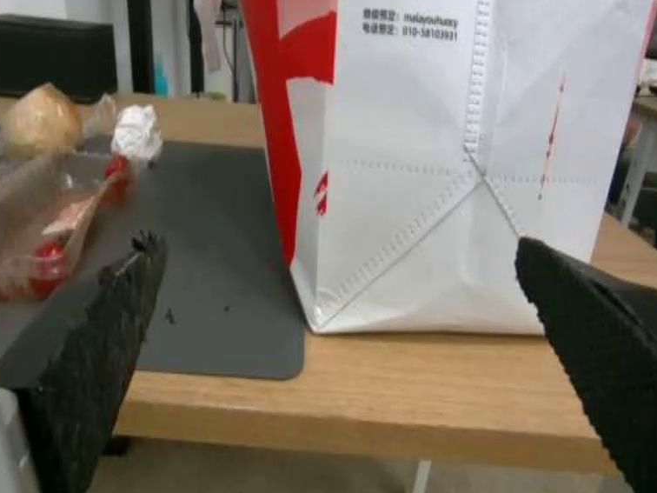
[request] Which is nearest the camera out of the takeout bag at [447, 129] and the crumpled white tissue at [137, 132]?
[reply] The takeout bag is nearer the lens.
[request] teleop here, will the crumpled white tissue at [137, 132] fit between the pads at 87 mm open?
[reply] yep
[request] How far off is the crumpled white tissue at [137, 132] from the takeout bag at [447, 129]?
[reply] I'd say 40.6 cm.
